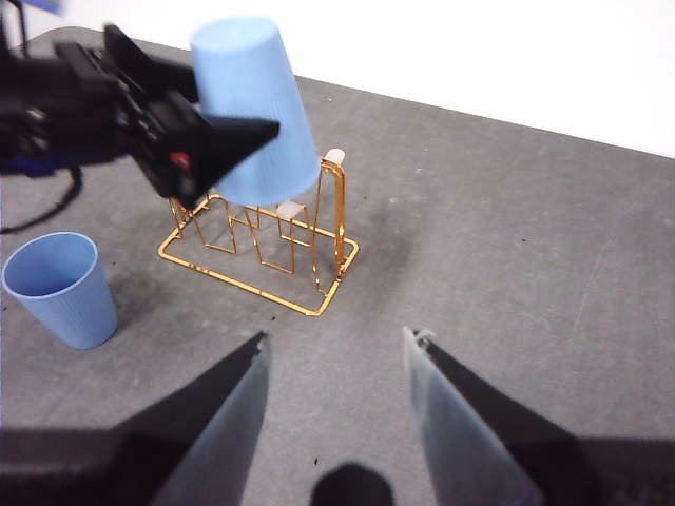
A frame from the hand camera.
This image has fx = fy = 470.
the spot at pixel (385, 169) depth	717 mm
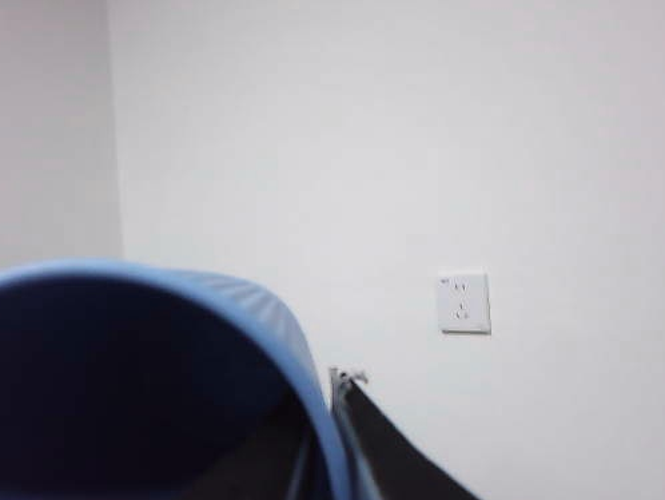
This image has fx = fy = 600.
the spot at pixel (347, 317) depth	1050 mm
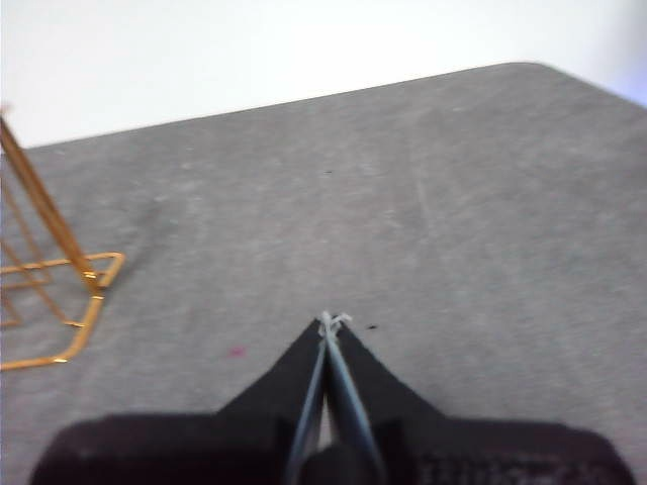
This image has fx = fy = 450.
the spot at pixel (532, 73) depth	678 mm
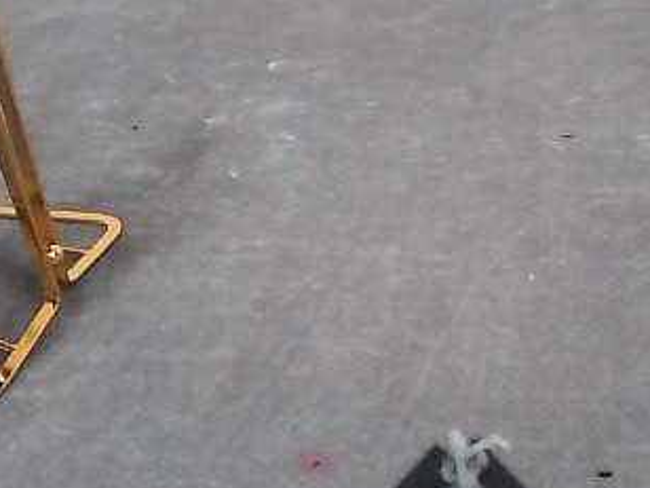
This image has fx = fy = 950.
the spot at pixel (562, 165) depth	450 mm
